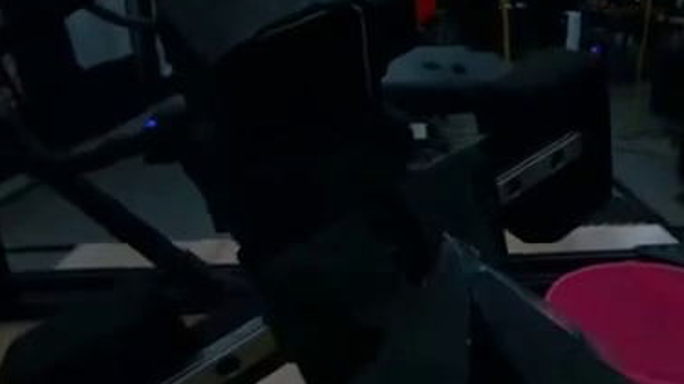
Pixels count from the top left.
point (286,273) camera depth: 5.6 in.
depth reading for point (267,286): 5.7 in.
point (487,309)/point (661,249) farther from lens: Point (661,249).
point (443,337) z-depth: 3.0 in.
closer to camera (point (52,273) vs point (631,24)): Point (52,273).
